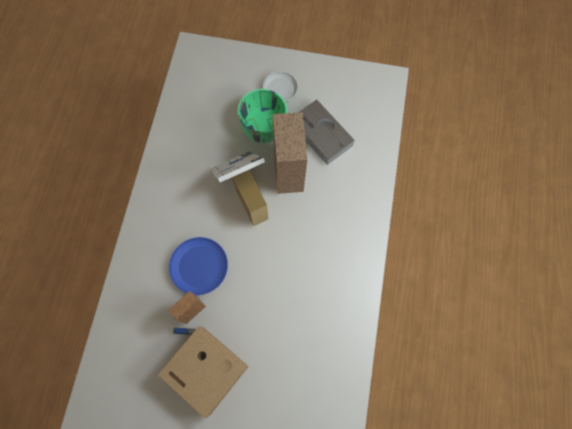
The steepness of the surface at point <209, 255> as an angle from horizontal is 1°.
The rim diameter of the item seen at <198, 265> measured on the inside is 136 millimetres.
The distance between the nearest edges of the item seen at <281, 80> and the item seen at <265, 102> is 9 millimetres.
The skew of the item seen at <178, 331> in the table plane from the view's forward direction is 88°.
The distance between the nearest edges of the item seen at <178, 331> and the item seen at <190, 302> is 9 millimetres.
